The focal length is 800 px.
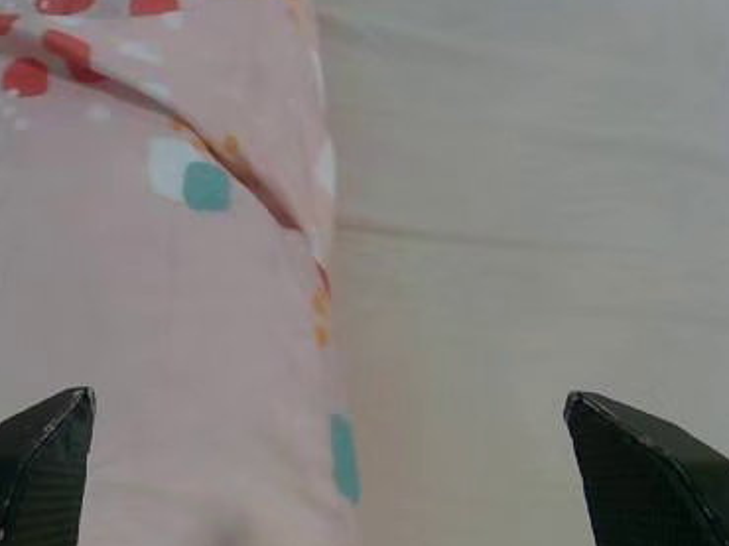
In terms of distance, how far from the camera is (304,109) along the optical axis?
38.7 cm

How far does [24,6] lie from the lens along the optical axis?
1.188 ft

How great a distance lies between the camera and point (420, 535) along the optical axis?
0.325 meters

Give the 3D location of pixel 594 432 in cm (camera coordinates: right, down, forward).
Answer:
(3.1, 2.2, 10.8)

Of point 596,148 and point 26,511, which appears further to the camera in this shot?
point 596,148

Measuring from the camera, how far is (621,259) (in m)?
0.432

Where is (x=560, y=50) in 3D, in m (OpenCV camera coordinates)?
(0.132, -0.151, 0.539)

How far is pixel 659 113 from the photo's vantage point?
0.507m

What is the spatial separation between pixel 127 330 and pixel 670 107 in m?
0.396

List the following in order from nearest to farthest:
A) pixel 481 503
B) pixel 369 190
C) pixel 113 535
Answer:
pixel 113 535 < pixel 481 503 < pixel 369 190

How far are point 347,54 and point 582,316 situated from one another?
0.236 meters

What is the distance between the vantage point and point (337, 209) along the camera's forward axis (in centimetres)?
43.5

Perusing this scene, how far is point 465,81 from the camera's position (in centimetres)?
51.1

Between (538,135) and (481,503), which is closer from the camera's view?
(481,503)

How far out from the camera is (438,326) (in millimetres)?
394

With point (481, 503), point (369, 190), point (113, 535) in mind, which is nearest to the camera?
point (113, 535)

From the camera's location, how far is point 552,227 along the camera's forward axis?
442 mm

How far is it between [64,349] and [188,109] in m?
0.135

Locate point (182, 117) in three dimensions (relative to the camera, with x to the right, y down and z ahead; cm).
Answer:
(-8.0, -6.9, 33.2)

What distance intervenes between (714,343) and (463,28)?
0.892 ft

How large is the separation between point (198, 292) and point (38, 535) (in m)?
0.202

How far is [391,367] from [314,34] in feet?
0.686

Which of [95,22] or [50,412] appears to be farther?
[95,22]
